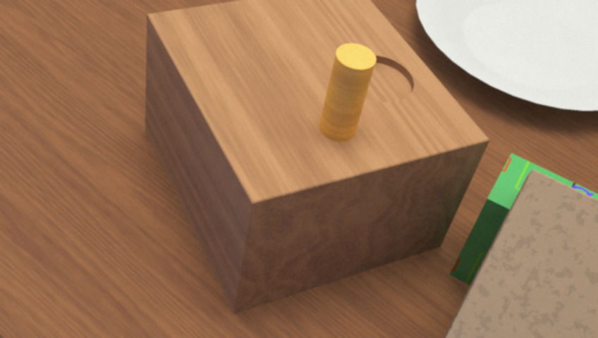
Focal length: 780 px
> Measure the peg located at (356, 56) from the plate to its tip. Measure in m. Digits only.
0.04
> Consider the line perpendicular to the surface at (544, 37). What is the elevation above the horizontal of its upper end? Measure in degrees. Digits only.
90
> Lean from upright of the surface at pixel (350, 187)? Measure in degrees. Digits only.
0
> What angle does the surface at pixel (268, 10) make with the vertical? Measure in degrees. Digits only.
90
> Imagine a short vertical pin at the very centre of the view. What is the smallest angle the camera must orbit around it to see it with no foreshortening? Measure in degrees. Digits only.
46
